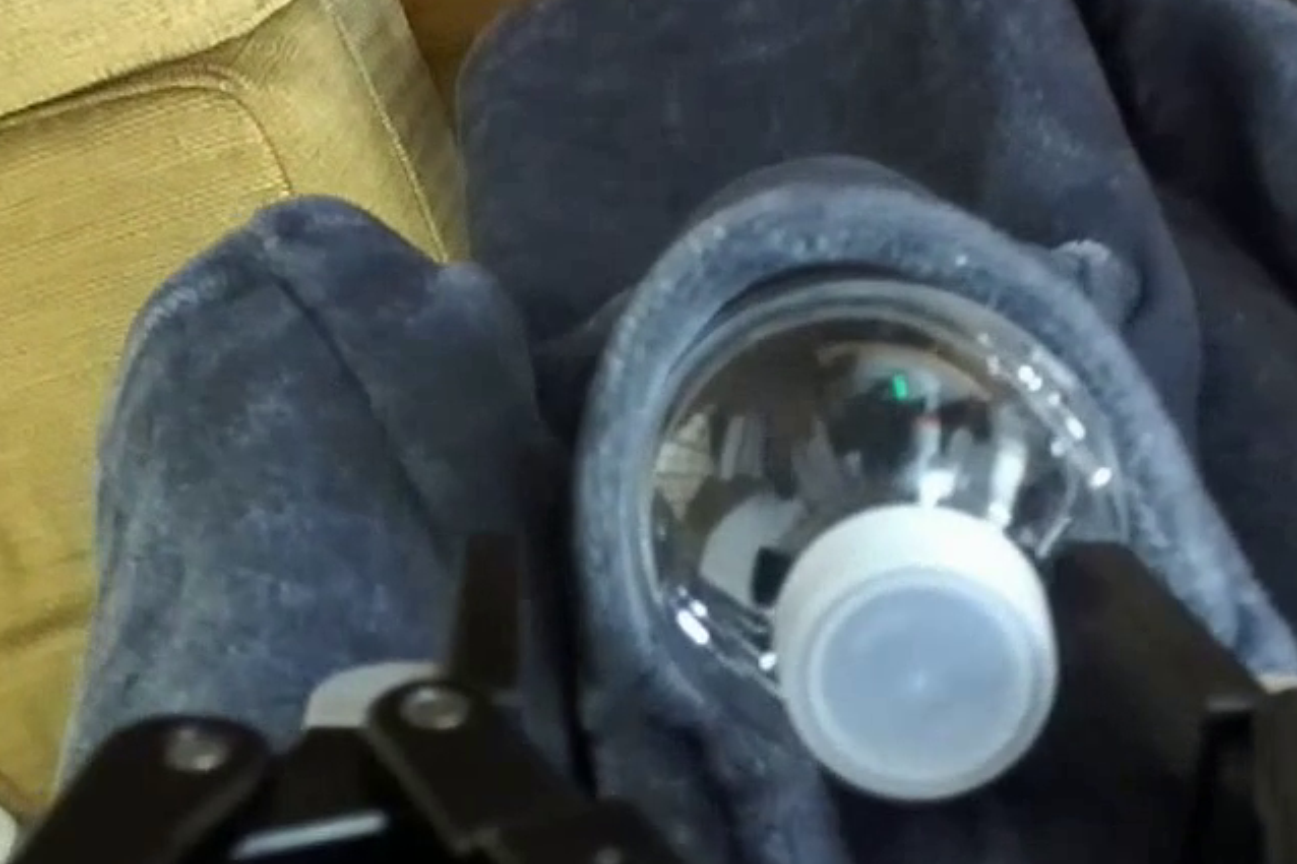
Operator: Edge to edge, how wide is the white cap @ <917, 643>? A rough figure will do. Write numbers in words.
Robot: three centimetres
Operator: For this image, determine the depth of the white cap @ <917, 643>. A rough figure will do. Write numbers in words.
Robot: fifteen centimetres
